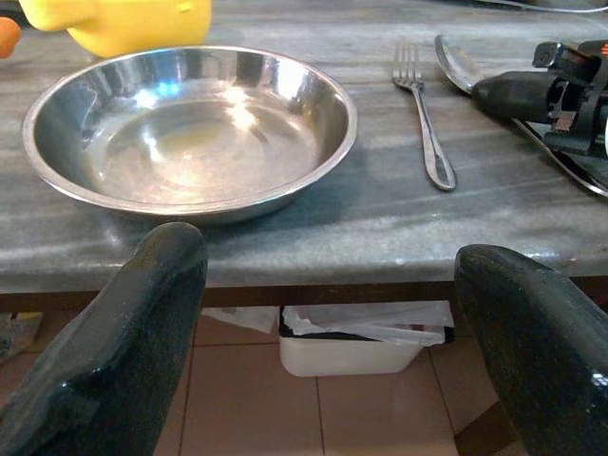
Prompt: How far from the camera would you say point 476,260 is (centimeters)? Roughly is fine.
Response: The estimated depth of point 476,260 from the camera is 9 cm.

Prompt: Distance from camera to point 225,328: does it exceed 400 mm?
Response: Yes

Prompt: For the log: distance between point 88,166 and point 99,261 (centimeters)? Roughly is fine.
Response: Point 99,261 lies at a distance from point 88,166 of about 6 cm.

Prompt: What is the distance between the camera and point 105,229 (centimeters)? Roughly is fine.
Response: Point 105,229 is at a depth of 17 cm.

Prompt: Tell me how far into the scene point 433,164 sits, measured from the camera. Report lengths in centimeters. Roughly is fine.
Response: The range from the camera to point 433,164 is 23 cm.

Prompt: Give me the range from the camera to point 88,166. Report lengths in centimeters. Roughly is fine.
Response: From the viewpoint of this photo, point 88,166 is 20 cm away.

